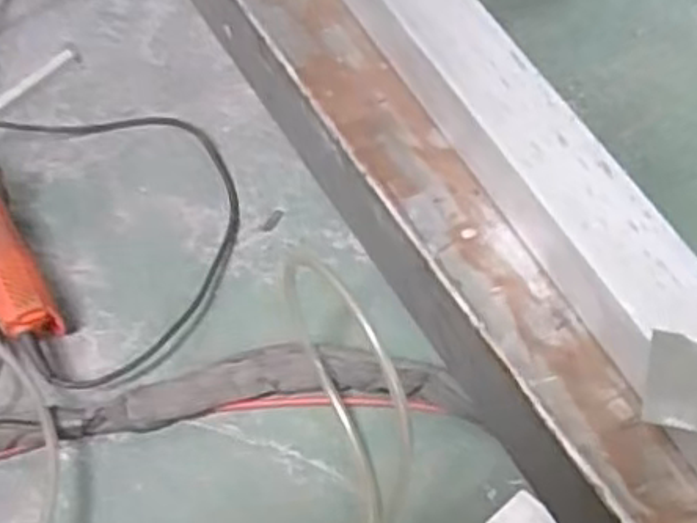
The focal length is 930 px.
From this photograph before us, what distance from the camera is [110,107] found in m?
1.11

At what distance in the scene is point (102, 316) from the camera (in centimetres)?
97.4

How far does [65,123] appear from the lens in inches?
43.97

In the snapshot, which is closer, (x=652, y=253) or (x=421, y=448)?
(x=652, y=253)

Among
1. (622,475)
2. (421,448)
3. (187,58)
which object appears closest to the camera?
(622,475)

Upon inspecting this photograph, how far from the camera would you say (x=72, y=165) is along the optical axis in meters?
1.09

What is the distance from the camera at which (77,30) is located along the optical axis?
1204mm

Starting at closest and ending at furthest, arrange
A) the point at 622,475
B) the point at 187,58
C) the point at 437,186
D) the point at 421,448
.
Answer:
the point at 622,475 < the point at 437,186 < the point at 421,448 < the point at 187,58

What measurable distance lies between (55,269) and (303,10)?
489 mm

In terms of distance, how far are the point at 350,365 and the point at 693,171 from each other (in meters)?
0.43

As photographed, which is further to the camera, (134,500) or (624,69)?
(624,69)

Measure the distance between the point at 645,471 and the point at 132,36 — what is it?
936 mm

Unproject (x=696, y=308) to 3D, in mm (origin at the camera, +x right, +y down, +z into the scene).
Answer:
(169, 23, 446)

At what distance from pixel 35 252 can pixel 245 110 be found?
282 mm

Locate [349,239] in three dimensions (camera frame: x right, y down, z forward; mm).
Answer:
(1, -23, 987)

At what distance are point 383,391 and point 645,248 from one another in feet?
1.49

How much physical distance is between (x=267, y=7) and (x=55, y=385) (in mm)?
456

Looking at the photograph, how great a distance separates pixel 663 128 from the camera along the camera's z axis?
1028 millimetres

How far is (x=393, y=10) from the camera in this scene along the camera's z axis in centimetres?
60.2

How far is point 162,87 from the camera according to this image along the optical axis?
113.4 centimetres

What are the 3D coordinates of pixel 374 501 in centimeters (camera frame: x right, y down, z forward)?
(2.4, 22.3, 84.6)

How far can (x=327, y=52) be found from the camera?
632 millimetres
